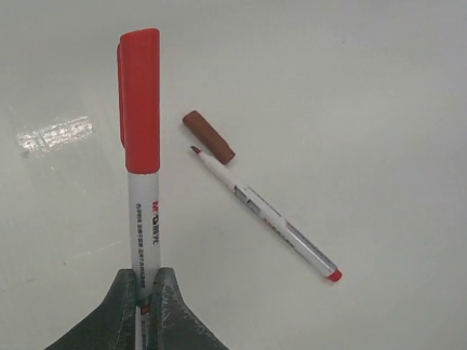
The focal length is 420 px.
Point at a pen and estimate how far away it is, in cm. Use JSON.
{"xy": [244, 192], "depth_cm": 27.8}
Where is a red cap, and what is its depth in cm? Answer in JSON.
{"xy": [138, 49], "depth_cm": 11.9}
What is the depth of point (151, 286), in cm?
12.7
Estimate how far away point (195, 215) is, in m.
0.271
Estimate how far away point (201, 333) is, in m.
0.091
